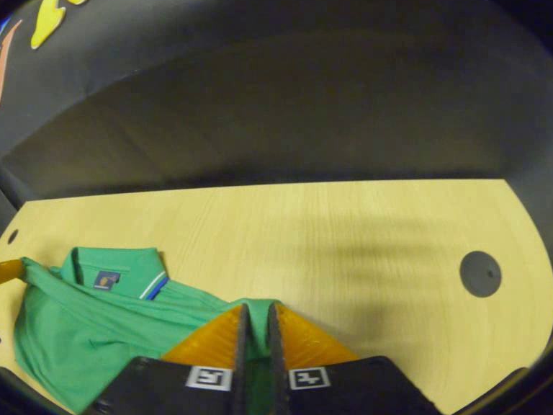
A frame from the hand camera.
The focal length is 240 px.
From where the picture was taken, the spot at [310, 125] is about 21 cm away.
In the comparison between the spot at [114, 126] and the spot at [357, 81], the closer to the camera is the spot at [357, 81].
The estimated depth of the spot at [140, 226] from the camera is 25 cm.
